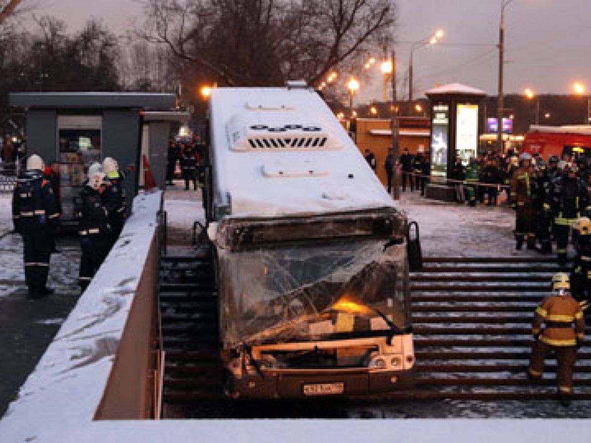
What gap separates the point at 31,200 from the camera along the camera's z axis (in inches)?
514

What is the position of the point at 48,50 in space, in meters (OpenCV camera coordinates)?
(-18.84, -13.00, 65.87)

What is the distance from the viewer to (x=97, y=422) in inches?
152

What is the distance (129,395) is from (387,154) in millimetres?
29666

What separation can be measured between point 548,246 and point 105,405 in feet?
42.3

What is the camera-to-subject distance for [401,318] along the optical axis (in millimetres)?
9925

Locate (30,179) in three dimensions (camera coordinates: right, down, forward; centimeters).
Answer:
(-405, -64, 1322)

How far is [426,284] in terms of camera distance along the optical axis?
14.9 m

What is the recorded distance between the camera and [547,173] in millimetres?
19346

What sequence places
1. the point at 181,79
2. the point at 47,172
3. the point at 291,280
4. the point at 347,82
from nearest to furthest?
the point at 291,280 → the point at 47,172 → the point at 347,82 → the point at 181,79

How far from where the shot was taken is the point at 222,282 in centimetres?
968

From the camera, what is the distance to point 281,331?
9.69 metres

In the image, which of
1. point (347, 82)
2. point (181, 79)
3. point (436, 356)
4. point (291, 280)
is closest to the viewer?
point (291, 280)

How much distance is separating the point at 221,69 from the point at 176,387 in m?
31.2

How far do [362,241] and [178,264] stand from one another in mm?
5912

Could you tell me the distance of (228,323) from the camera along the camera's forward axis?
967 centimetres

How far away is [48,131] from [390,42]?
2517 cm

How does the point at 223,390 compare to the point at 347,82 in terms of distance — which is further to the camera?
the point at 347,82

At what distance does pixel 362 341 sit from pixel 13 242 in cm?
1060

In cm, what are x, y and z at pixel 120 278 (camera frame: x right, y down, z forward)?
(-180, 59, 892)

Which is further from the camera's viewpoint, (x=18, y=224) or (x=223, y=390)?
(x=18, y=224)

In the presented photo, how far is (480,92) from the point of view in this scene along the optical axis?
28.4 m

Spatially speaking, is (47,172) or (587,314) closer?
(587,314)
